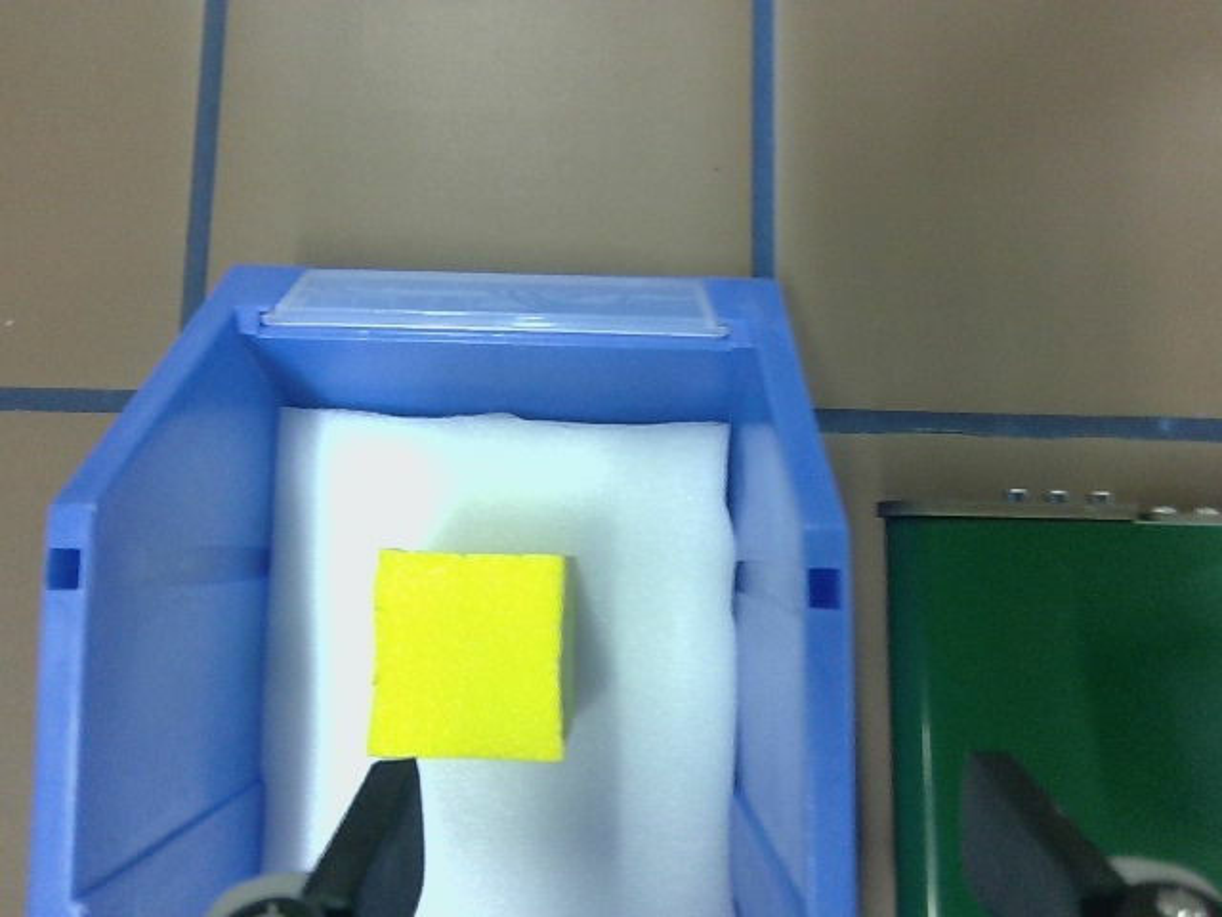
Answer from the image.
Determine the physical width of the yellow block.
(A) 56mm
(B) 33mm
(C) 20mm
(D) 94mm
(A)
